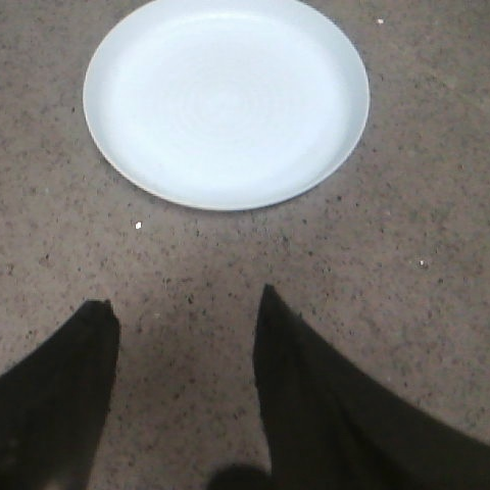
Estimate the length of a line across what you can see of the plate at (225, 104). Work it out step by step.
Physical size ≈ 18.1 cm
Edges: (84, 105), (368, 105)
Size in pixels = 368 − 84 = 284 px
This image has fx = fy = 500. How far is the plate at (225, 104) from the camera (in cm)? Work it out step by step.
Depth = focal length × physical size ÷ size in pixels = 500 × 18.1 ÷ 284 = 31.9 cm
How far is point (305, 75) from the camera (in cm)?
34.7
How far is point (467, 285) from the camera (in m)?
0.28
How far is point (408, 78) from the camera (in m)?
0.35
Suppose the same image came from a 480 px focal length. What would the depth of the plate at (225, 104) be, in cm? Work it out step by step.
Depth = focal length × physical size ÷ size in pixels = 480 × 18.1 ÷ 284 = 30.6 cm
